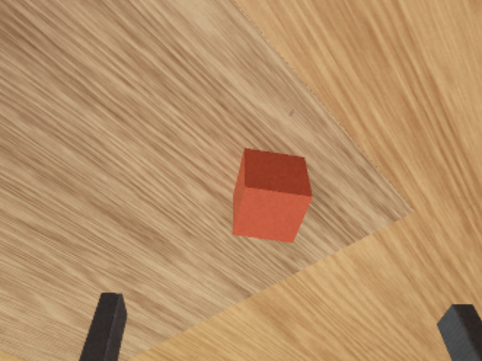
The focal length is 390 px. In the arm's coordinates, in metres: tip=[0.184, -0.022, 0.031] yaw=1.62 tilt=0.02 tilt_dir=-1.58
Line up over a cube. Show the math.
Cube: pixel (270, 195)
Where the gripper would land: (275, 211)
Error right in the image ≈ -0.003 m
Error up in the image ≈ 0.008 m
Image right, in the arm's axes = (cos(yaw), sin(yaw)) = (cos(1.62), sin(1.62)) = (-0.049, 0.999)
Image up, in the arm's axes = (-sin(yaw), cos(yaw)) = (-0.999, -0.049)
Move = error right × image right + error up × image up = -0.003 × (-0.049, 0.999) + 0.008 × (-0.999, -0.049) = (-0.008, -0.003) m
New position = tip + move = (0.184, -0.022) + (-0.008, -0.003) = (0.176, -0.025) m
Length of the move = √((-0.008)² + (-0.003)²) = 0.009 m
Lined up before the move (within 0.02 m)? 0.009 < 0.02, so yes
